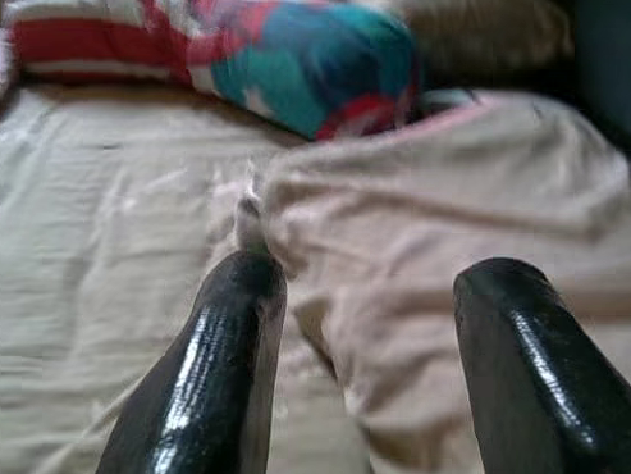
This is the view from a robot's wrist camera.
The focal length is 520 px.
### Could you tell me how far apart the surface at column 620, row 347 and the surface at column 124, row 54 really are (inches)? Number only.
37.1

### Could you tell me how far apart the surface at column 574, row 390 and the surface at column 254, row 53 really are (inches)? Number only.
31.8

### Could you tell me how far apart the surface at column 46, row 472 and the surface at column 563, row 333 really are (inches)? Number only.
18.0

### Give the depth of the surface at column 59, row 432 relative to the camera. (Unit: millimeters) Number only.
440

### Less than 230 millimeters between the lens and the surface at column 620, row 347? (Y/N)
N

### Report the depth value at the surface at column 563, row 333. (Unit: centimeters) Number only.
7.0

